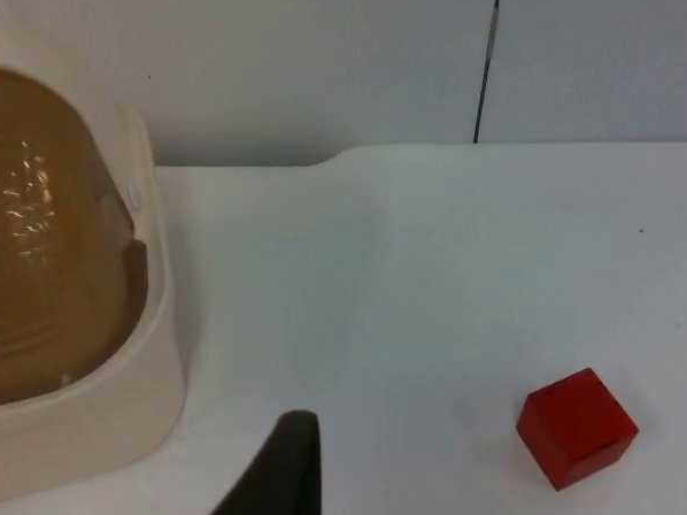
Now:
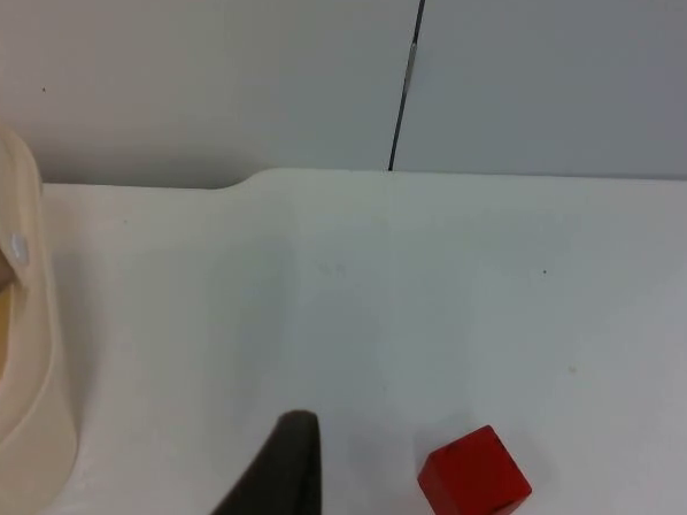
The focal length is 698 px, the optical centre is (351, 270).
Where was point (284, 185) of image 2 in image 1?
[371, 161]
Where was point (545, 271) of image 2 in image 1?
[641, 230]
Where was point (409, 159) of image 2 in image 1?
[493, 129]
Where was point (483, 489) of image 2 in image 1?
[585, 427]
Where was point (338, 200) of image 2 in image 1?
[424, 172]
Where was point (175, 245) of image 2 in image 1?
[270, 218]
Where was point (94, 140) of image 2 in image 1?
[194, 126]
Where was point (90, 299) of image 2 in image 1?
[194, 268]
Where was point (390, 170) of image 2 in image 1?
[475, 142]
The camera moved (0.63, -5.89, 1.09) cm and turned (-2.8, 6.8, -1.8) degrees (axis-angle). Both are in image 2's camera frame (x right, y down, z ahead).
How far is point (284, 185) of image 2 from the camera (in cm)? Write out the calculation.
Match in image 1: (371, 161)
Lens distortion: small
With the camera's turn undone = (371, 161) rotated by (2.8, -6.8, 1.8) degrees = (292, 125)
Shift in y = 125 - 185 = -60 px
Pixels from centre = 125 - 270 = -145 px
Depth = (focal length · move down - pixels from centre · move ahead) / shift = (698 · (-5.89) - (-145) · 1.09) / (-60) = (-4111.22 - (-158.05)) / (-60) = -3953.17 / (-60) = 65.9 cm
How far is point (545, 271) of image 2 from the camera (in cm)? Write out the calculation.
Match in image 1: (641, 230)
Lens distortion: small
With the camera's turn undone = (641, 230) rotated by (2.8, -6.8, 1.8) degrees = (550, 205)
Shift in y = 205 - 271 = -66 px
Pixels from centre = 205 - 270 = -65 px
Depth = (focal length · move down - pixels from centre · move ahead) / shift = (698 · (-5.89) - (-65) · 1.09) / (-66) = (-4111.22 - (-70.85)) / (-66) = -4040.37 / (-66) = 61.2 cm
